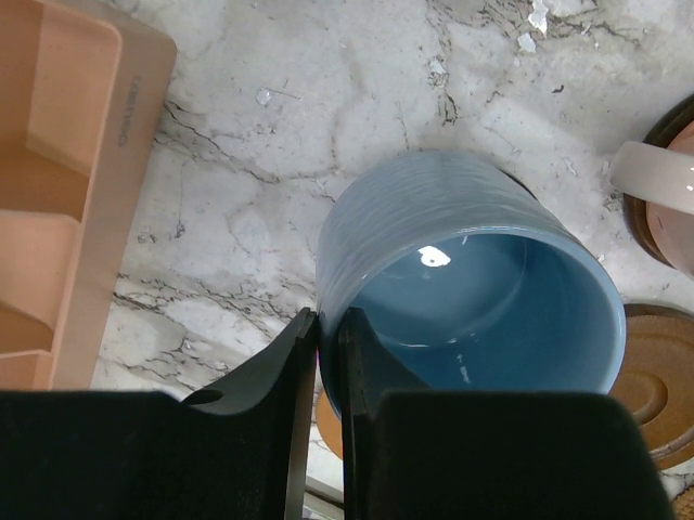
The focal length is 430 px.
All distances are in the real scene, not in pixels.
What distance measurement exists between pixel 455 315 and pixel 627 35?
13.7cm

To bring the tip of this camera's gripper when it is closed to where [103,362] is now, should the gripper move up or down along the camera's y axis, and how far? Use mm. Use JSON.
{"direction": "down", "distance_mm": 43}

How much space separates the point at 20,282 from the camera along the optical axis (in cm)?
21.9

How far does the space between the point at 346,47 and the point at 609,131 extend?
0.404 ft

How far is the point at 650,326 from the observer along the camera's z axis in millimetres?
211

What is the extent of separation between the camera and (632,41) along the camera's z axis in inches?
6.87

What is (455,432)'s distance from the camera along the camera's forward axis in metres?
0.032

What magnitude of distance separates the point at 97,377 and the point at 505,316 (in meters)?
0.255

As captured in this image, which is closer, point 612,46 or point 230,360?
point 612,46

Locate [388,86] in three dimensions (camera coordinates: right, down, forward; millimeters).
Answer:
(17, -81, 190)

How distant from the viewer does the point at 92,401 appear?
34 mm

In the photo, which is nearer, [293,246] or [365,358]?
[365,358]

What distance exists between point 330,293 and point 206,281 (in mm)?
129

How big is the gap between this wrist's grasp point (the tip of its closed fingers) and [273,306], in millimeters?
98

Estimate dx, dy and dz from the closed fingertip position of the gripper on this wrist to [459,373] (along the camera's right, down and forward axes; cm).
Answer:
(5.3, 2.7, 3.2)

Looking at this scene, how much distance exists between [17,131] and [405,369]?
227 millimetres

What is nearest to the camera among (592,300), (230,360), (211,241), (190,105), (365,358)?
(365,358)

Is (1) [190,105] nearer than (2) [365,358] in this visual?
No

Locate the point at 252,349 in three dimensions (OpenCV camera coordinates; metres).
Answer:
(-0.059, 0.050, 0.253)

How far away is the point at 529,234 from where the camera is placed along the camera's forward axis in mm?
113

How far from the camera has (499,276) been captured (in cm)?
18.8

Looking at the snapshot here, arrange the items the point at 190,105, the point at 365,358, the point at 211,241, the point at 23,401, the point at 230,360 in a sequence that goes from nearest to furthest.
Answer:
the point at 23,401, the point at 365,358, the point at 190,105, the point at 211,241, the point at 230,360

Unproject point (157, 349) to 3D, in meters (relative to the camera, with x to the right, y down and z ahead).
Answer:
(-0.119, 0.052, 0.260)

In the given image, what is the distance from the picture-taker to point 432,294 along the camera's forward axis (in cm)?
19.6

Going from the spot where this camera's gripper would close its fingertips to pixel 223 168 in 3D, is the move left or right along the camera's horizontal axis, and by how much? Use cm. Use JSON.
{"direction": "left", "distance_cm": 5.6}

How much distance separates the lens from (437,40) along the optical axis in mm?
181

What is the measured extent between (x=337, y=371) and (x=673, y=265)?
15.8 cm
